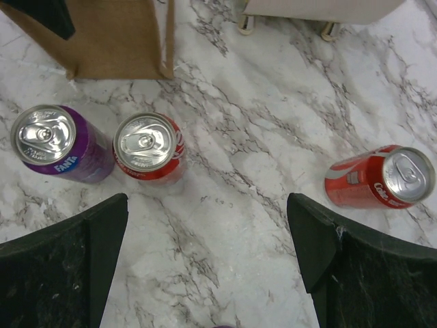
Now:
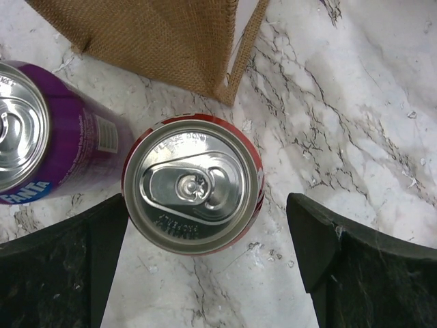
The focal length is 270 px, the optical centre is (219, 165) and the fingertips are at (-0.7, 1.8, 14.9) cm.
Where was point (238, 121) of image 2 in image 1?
[178, 123]
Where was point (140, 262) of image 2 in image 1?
[133, 225]
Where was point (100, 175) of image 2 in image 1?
[99, 163]
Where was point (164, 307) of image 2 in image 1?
[154, 251]
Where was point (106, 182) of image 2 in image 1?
[103, 171]
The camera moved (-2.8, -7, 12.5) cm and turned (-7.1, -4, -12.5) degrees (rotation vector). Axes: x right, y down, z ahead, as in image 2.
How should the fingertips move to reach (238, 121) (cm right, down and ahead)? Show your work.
In image 1: (178, 123)
Lens distortion: small
With the camera's turn undone = (178, 123) rotated by (7.1, 4, 12.5) degrees = (210, 82)
Disparity in y = 82 - 121 = -39 px
Pixels from centre = 82 - 165 = -83 px
Depth = (focal length * move down - pixels from centre * move ahead) / disparity = (270 * (-7) - (-83) * 12.5) / (-39) = (-1890 - (-1037.5)) / (-39) = -852.5 / (-39) = 21.9 cm
Right of the camera = (x - centre x) * depth / focal length = (238 - 219) * 21.9 / 270 = 1.5 cm
Down from the camera = (y - centre y) * depth / focal length = (121 - 165) * 21.9 / 270 = -3.6 cm
From the fingertips = (right, down, depth) - fingertips = (1.5, -3.6, 21.9) - (-0.7, 1.8, 14.9) = (2.2, -5.4, 7.0) cm
Between the fingers? no
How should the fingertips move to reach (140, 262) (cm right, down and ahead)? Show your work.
In image 1: (133, 225)
Lens distortion: small
With the camera's turn undone = (133, 225) rotated by (7.1, 4, 12.5) degrees = (147, 173)
Disparity in y = 173 - 262 = -89 px
Pixels from centre = 173 - 165 = 8 px
Depth = (focal length * move down - pixels from centre * move ahead) / disparity = (270 * (-7) - 8 * 12.5) / (-89) = (-1890 - 100) / (-89) = -1990 / (-89) = 22.4 cm
Right of the camera ~ -6.7 cm
Down from the camera ~ 8.2 cm
From the fingertips = (right, down, depth) - fingertips = (-6.7, 8.2, 22.4) - (-0.7, 1.8, 14.9) = (-6.0, 6.4, 7.5) cm
Between the fingers? no
